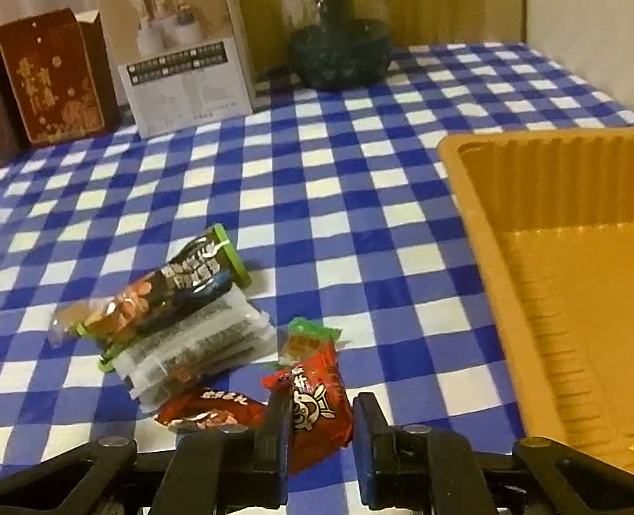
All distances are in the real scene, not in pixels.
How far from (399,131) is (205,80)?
0.706 feet

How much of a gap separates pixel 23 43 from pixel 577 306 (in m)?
0.608

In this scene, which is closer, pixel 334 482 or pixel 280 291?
pixel 334 482

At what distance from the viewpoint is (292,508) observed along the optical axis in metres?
0.223

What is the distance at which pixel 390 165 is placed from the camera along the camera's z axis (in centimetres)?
45.6

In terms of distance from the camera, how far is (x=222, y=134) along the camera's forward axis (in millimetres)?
550

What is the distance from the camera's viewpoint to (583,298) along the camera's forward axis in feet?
0.978

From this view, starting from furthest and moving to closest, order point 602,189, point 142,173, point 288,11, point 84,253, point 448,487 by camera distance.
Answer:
point 288,11, point 142,173, point 84,253, point 602,189, point 448,487

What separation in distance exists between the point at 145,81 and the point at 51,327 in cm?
31.3

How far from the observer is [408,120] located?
0.524 metres

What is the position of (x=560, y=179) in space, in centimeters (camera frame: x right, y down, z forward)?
(16.5, -5.4, 34.0)

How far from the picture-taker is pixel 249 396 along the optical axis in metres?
0.279

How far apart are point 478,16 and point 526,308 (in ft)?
1.765

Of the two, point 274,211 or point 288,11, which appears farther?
point 288,11

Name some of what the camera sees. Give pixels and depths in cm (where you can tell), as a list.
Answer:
- white box [178,57]: 53.4 cm
- red wrapped sweet [211,409]: 26.1 cm
- small red candy [316,412]: 13.7 cm
- glass jar [338,20]
- clear seaweed pack [193,354]
- red box [54,82]: 55.9 cm

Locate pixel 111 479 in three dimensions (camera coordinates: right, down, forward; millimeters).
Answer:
(-32, 34, 74)

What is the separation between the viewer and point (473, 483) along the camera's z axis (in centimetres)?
7.5

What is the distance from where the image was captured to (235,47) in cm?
53.6
